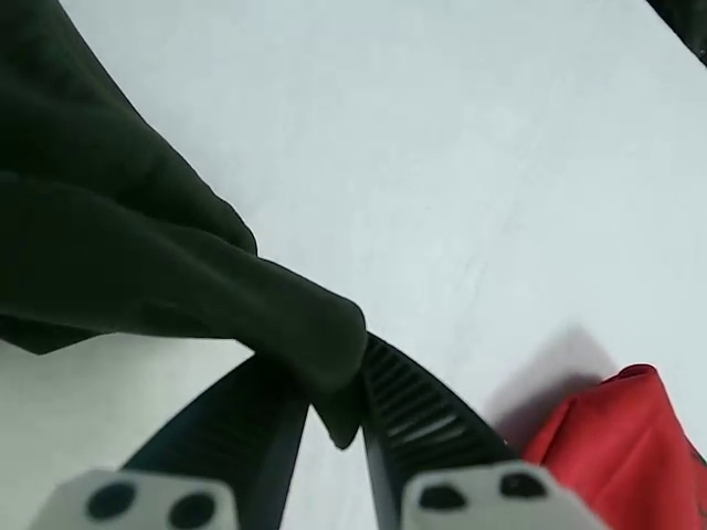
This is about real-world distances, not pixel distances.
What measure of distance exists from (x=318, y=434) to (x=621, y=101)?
238 mm

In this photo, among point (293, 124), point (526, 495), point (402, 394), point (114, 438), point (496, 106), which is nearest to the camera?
point (526, 495)

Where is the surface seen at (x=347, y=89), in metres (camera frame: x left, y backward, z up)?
(0.000, -0.207, 0.069)

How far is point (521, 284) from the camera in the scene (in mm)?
232

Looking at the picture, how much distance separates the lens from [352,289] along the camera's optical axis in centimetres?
19.7

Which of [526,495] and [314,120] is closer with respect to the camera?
[526,495]

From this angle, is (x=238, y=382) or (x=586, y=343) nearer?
(x=238, y=382)

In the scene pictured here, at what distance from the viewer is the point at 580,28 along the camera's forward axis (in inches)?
10.56

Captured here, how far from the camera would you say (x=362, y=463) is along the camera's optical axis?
190mm

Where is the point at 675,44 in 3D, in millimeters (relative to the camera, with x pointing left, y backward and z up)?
(-198, -302, 129)

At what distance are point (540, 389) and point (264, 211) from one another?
0.148m

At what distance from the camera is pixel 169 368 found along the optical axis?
16.7cm

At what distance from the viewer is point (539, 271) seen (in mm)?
237

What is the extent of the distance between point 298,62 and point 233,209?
6.8cm

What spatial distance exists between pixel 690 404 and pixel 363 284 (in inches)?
8.08

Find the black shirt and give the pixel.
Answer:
[167,254]

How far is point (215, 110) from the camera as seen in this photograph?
0.183m

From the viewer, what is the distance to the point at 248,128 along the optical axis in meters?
0.187
